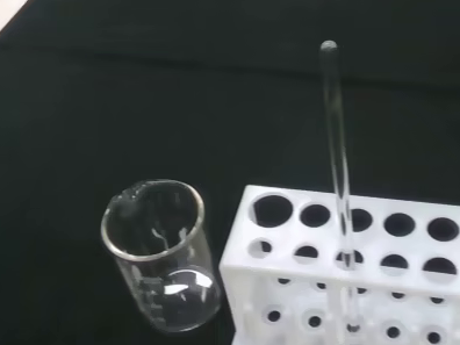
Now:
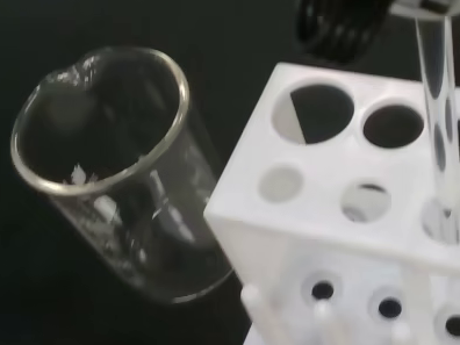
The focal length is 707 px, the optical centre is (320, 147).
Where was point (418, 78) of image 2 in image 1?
[319, 186]
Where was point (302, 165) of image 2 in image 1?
[270, 238]
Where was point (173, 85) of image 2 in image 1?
[193, 201]
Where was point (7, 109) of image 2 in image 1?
[40, 220]
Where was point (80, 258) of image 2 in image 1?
[114, 312]
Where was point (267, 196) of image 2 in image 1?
[253, 255]
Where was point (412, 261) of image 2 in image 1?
[332, 280]
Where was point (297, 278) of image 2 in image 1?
[259, 309]
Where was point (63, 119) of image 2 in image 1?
[124, 221]
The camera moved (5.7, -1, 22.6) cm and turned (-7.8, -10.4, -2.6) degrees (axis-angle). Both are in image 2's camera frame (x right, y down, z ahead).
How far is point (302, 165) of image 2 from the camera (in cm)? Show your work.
In image 1: (270, 238)
Lens distortion: small
With the camera's turn undone = (270, 238) rotated by (7.8, 10.4, 2.6) degrees = (397, 142)
Shift in x = 397 - 302 = 95 px
Pixels from centre = 397 - 320 = 77 px
Depth = (focal length · move right - pixels from centre · move ahead) / shift = (707 · 5.7 - 77 · 22.6) / 95 = (4029.9 - 1740.2) / 95 = 2289.7 / 95 = 24.1 cm
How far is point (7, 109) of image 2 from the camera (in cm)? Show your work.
In image 1: (40, 220)
Lens distortion: small
With the camera's turn undone = (40, 220) rotated by (7.8, 10.4, 2.6) degrees = (180, 113)
Shift in x = 180 - 7 = 173 px
Pixels from centre = 180 - 320 = -140 px
Depth = (focal length · move right - pixels from centre · move ahead) / shift = (707 · 5.7 - (-140) · 22.6) / 173 = (4029.9 - (-3164)) / 173 = 7193.9 / 173 = 41.6 cm
